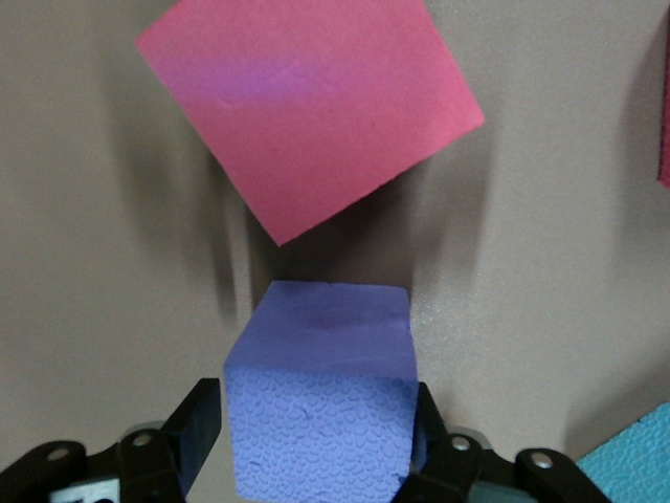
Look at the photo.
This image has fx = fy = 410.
Prompt: Which direction of camera yaw, left or right, would bring the light blue block located at <629, 466> closer to the middle of the image?
Response: Right.

Prompt: For an arm entering from the left edge of the camera's view, which of the purple block located at <319, 369> or the light blue block located at <629, 466> is first in line?
Response: The purple block.

